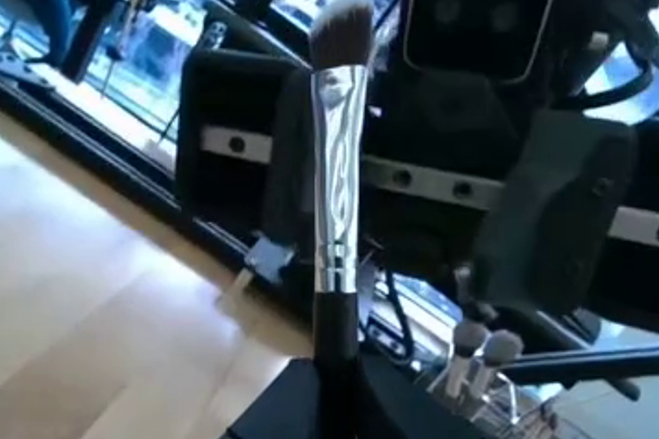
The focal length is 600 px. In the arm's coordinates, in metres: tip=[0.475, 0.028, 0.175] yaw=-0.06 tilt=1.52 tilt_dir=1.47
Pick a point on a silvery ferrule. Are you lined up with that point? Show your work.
Silvery ferrule: pixel (334, 200)
Going straight down, the gripper lands at: (317, 384)
Gap right in the picture ~ -0.016 m (as if seen from straight overhead; perspective puts the point's pixel right of the landing spot)
Gap up in the picture ~ 0.008 m
Picture right, in the arm's axes = (cos(yaw), sin(yaw)) = (cos(-0.06), sin(-0.06)) = (0.998, -0.060)
Picture up, in the arm's axes = (-sin(yaw), cos(yaw)) = (0.060, 0.998)
Move = gap right * picture right + gap up * picture up = -0.016 * (0.998, -0.060) + 0.008 * (0.060, 0.998) = (-0.015, 0.009) m
Goal = tip + move = (0.475, 0.028) + (-0.015, 0.009) = (0.460, 0.037) m
Length of the move = sqrt((-0.015)**2 + 0.009**2) = 0.017 m
Lined up (within 0.02 m)? 0.017 < 0.02, so yes
